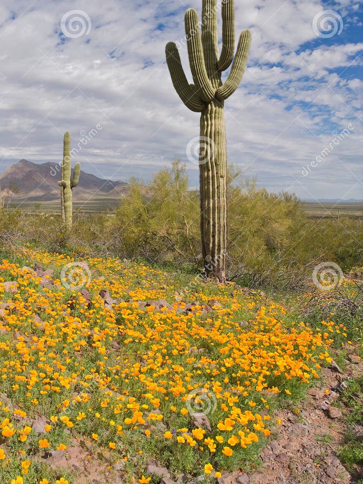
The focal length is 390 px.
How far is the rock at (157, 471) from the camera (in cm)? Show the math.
Edges: (145, 467), (170, 475)
Actual size ≈ 18.6 cm
Apparent size = sqrt((170 - 145)^2 + (475 - 467)^2) = 26 px
Distance = focal length * actual size / apparent size = 390 * 18.6 / 26 = 279.0 cm
